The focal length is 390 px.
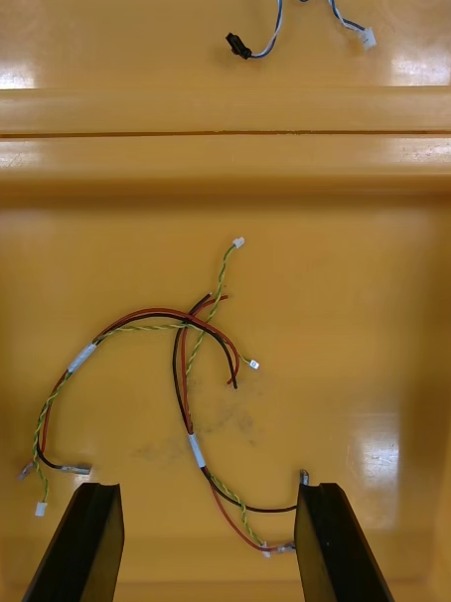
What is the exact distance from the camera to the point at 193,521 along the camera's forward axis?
259 mm

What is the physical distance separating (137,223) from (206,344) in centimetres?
7.8

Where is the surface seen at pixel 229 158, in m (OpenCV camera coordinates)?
(0.002, -0.052, 0.144)

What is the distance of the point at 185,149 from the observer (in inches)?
5.62

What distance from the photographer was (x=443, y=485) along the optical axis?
258mm

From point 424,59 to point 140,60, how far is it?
0.14 m

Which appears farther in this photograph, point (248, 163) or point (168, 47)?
point (168, 47)

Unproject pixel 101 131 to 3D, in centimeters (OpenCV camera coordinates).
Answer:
(-4.5, -6.2, 14.1)

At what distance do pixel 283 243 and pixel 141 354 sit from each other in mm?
103

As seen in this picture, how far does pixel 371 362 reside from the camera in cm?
23.6

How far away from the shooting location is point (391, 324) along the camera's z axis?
23.1 cm

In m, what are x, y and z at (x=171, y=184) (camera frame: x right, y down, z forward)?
(-0.022, -0.047, 0.156)

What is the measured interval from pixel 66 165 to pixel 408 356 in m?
0.21

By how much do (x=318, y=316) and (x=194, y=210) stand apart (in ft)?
0.30

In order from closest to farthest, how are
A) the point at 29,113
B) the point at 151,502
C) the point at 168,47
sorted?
the point at 29,113 < the point at 168,47 < the point at 151,502

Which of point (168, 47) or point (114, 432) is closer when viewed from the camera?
point (168, 47)

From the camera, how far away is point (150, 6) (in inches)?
7.32

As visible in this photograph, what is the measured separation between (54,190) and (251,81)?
111 mm

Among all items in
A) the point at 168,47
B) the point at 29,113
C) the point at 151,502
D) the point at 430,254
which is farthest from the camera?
the point at 151,502

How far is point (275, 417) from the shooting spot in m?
0.24

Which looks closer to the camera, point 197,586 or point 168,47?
point 168,47

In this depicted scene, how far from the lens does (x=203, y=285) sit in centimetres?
22.0

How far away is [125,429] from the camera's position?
24.0 centimetres
